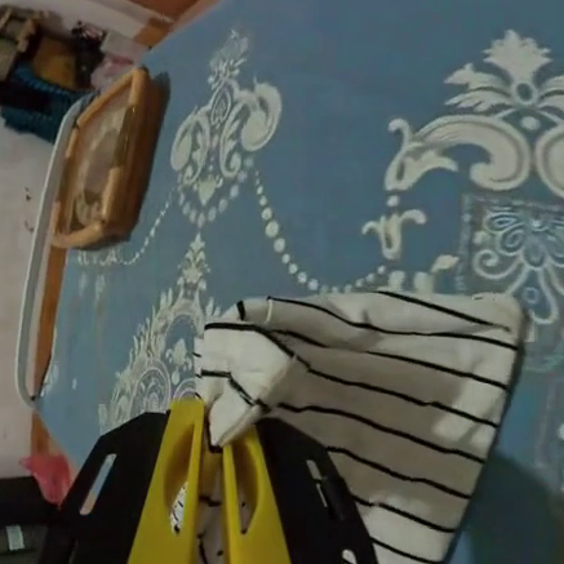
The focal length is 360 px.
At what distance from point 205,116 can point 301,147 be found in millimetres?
331

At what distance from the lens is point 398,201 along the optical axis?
0.459 meters

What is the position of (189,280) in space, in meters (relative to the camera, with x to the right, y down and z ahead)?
(-0.180, -0.008, 0.713)

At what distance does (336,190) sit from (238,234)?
19.7 centimetres

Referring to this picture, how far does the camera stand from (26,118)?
3388 millimetres

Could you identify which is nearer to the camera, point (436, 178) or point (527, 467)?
point (527, 467)

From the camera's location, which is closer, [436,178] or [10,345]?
[436,178]

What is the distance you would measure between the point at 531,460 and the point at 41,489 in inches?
171.84

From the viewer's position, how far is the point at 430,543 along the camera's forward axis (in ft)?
0.907

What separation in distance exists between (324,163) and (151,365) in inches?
20.66

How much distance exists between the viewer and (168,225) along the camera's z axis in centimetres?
81.3

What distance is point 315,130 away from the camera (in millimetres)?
576

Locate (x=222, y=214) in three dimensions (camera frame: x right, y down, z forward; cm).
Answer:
(-10.5, -12.8, 68.8)

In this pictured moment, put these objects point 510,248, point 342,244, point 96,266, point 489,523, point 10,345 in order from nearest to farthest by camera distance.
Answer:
point 489,523
point 510,248
point 342,244
point 96,266
point 10,345

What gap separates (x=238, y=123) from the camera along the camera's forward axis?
717 mm

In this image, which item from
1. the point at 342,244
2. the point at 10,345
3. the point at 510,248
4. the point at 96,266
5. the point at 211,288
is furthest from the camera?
the point at 10,345

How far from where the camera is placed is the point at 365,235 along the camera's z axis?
47.9 centimetres

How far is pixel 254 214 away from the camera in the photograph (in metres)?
0.625

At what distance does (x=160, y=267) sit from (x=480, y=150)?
2.114 ft

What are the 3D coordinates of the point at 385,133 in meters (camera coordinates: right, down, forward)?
(0.141, -0.206, 0.491)

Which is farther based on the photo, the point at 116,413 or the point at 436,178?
the point at 116,413

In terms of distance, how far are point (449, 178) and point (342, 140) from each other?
0.175 m

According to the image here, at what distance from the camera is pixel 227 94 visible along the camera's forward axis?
2.501 ft
